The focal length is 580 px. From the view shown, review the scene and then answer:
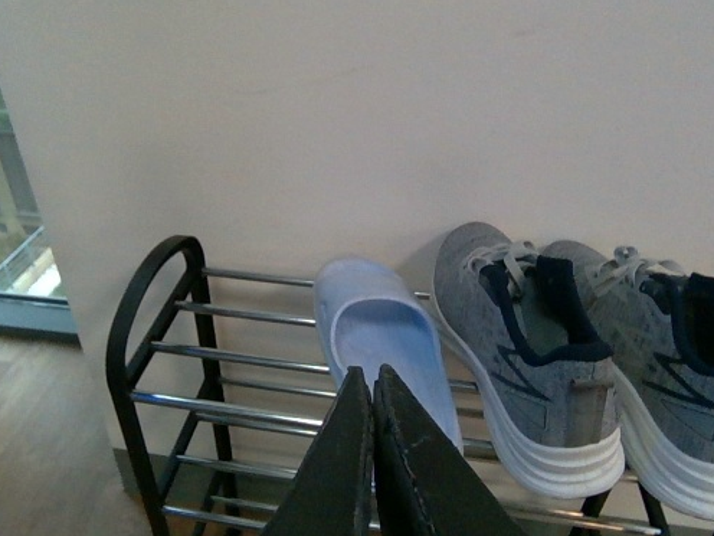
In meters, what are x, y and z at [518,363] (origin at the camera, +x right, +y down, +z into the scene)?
(0.095, 0.056, 0.345)

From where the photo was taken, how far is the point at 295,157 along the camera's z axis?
497mm

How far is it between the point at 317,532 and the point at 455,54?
17.04 inches

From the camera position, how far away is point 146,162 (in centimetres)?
51.3

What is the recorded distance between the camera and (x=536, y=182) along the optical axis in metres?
0.493

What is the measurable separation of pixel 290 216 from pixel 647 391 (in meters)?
0.318

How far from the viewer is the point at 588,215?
50.6cm

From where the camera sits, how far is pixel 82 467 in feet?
3.263

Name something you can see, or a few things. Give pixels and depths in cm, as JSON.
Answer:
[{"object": "rack", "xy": [153, 335], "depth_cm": 48.1}]

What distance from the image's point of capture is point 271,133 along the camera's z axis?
0.488 metres

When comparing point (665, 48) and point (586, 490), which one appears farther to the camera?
point (665, 48)

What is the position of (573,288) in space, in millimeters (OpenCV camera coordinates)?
(133, 13, 361)

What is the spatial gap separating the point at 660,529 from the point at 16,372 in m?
1.208

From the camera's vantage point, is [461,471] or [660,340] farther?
[660,340]

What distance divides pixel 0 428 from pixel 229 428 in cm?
65.5

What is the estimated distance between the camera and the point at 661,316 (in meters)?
0.364

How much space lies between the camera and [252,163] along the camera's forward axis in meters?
0.504
